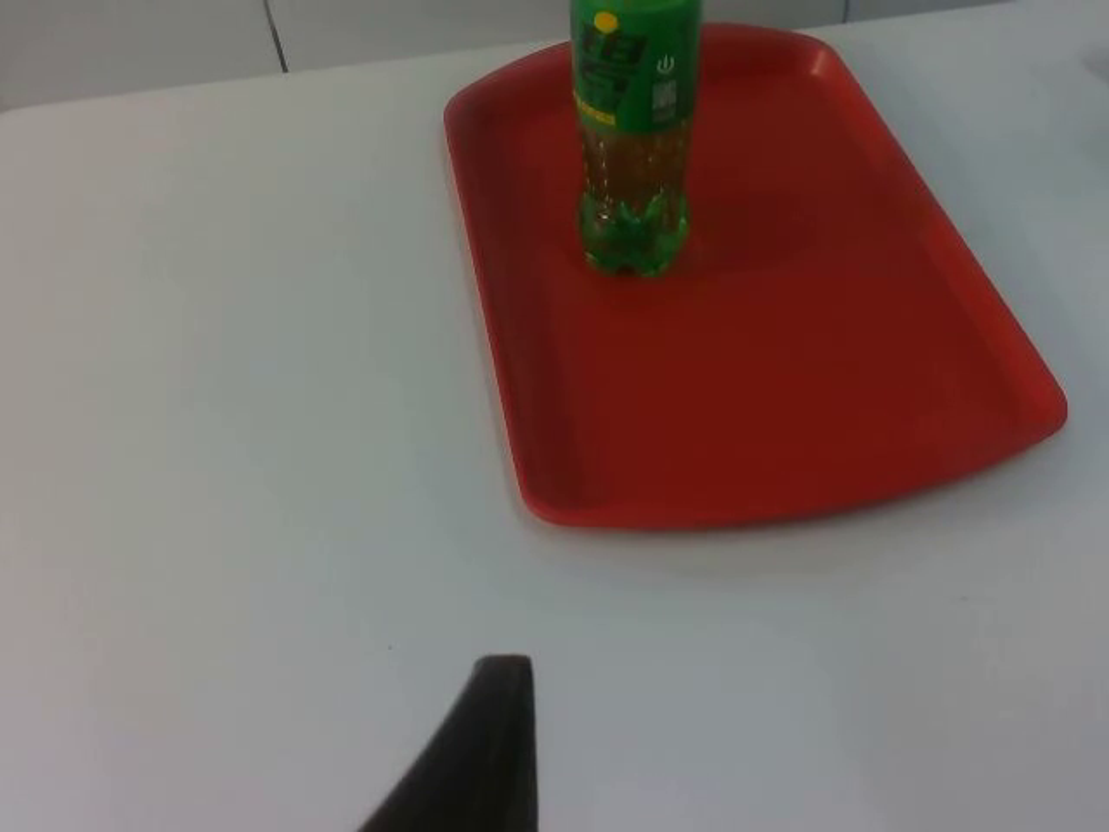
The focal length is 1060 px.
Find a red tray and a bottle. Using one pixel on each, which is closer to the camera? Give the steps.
Red tray: at (825, 359), depth: about 53.1 cm
Bottle: at (633, 44), depth: about 46.4 cm
Compare the depths: 46.4 < 53.1
Closer to the camera: bottle
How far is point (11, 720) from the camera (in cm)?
42.8
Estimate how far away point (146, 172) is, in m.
0.658
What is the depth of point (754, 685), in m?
0.423
